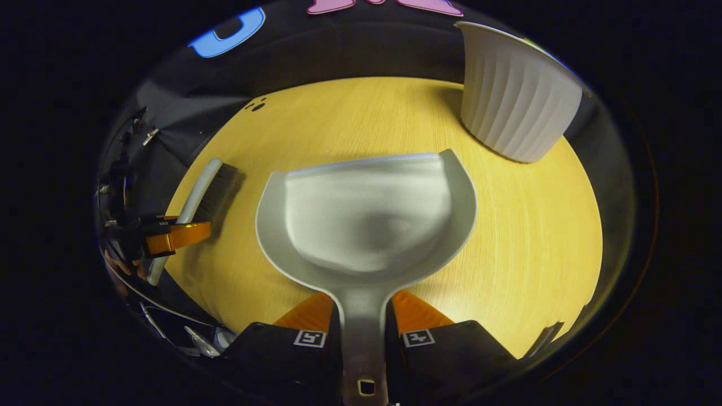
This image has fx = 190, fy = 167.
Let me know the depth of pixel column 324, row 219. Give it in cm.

18.1cm

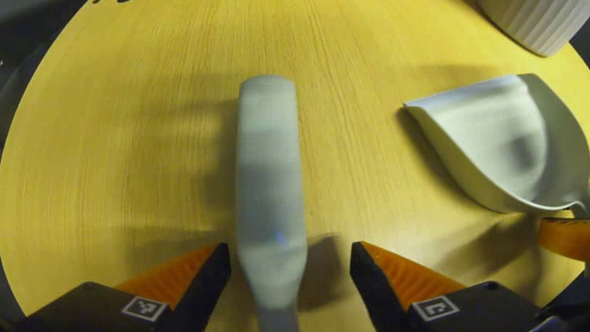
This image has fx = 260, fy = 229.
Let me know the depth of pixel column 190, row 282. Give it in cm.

9.6cm

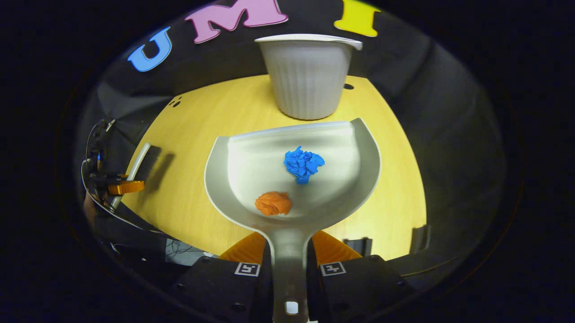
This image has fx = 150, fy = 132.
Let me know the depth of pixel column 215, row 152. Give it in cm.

17.7cm

